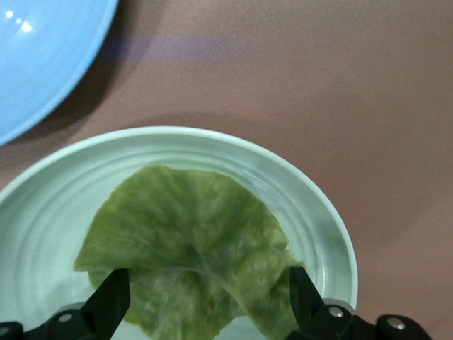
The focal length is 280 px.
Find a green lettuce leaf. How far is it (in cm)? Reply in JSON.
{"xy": [184, 237], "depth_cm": 13.8}
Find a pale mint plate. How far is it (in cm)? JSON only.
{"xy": [315, 205], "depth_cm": 13.1}
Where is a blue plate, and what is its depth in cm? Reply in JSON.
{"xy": [42, 49], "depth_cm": 11.2}
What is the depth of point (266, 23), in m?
0.130
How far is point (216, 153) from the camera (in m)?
0.130
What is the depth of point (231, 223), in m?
0.138
